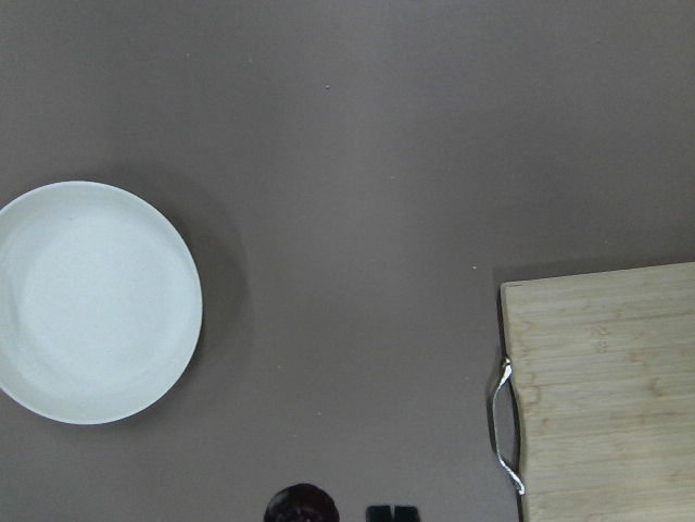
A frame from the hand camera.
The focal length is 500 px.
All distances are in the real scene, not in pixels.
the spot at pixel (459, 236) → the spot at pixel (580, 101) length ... 146 millimetres
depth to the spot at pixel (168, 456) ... 437 millimetres
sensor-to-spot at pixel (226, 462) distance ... 436 millimetres
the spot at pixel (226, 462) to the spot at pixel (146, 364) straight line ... 109 millimetres
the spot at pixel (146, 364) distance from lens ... 429 millimetres
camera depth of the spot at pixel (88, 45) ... 424 millimetres
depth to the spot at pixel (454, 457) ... 429 millimetres
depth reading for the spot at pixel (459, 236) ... 421 millimetres
